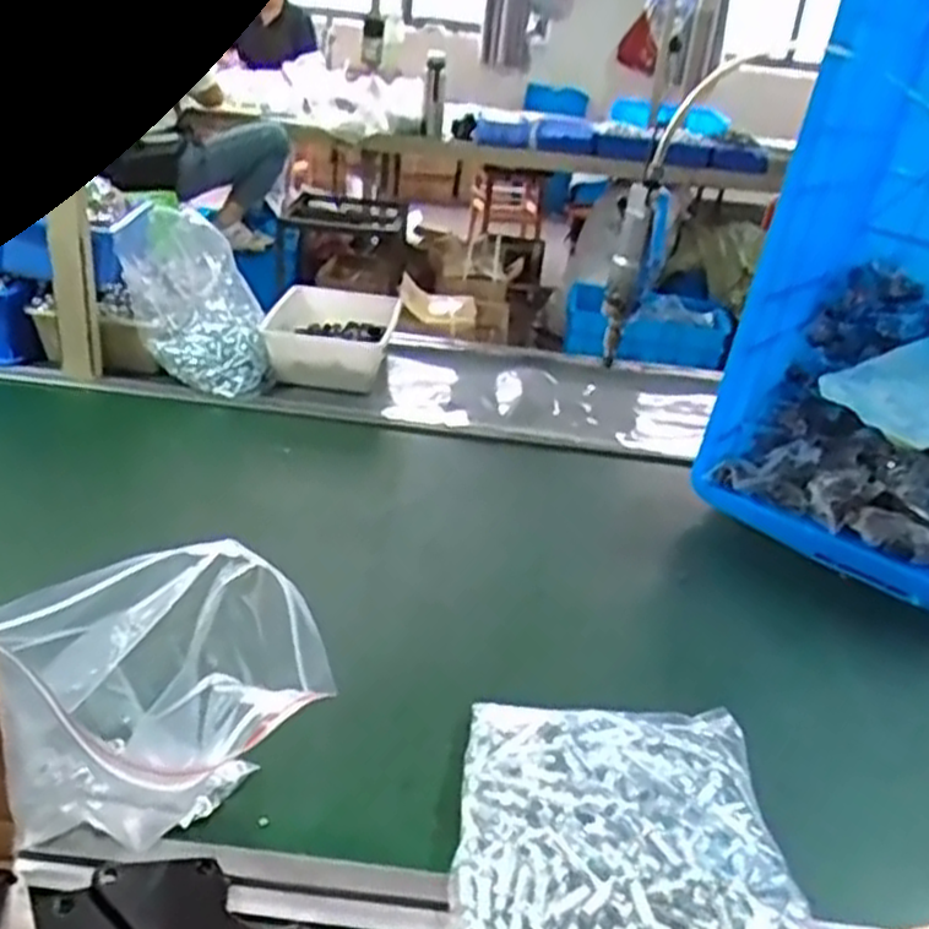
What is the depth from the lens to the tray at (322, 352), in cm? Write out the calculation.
Edge pixels: (261, 328), (388, 344)
Physical size parallel to the image plane ≈ 17.0 cm
Size in pixels = √((388 − 261)² + (344 − 328)²) = 128 px
Focal length ≈ 910 px
Distance = focal length × physical size / size in pixels = 910 × 17.0 / 128 = 120.9 cm
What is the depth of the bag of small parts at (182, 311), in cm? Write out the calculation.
Edge pixels: (142, 204), (238, 396)
Physical size parallel to the image plane ≈ 26.7 cm
Size in pixels = √((238 − 142)² + (396 − 204)²) = 215 px
Distance = focal length × physical size / size in pixels = 910 × 26.7 / 215 = 113.0 cm
